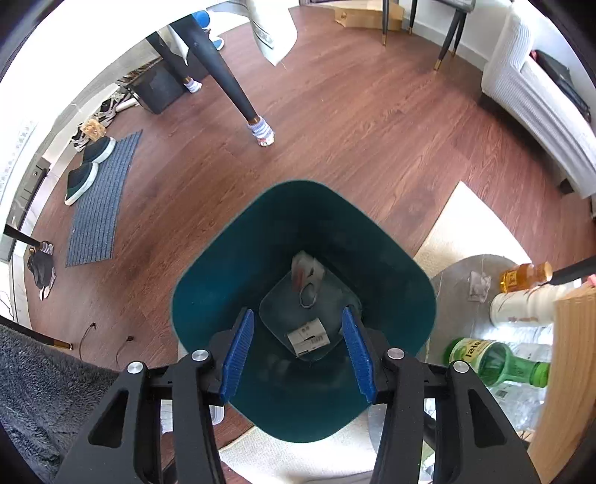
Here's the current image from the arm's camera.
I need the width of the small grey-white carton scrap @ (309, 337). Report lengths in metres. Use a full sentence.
A gripper closing on the small grey-white carton scrap @ (309, 337) needs an opening of about 0.074 metres.

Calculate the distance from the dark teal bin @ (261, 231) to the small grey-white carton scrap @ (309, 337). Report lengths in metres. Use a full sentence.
The dark teal bin @ (261, 231) and the small grey-white carton scrap @ (309, 337) sit about 0.260 metres from each other.

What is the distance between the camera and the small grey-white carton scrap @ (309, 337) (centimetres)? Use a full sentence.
The small grey-white carton scrap @ (309, 337) appears at a camera distance of 43.3 centimetres.

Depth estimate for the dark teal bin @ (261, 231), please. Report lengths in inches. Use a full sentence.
The estimated depth of the dark teal bin @ (261, 231) from the camera is 10.9 inches.

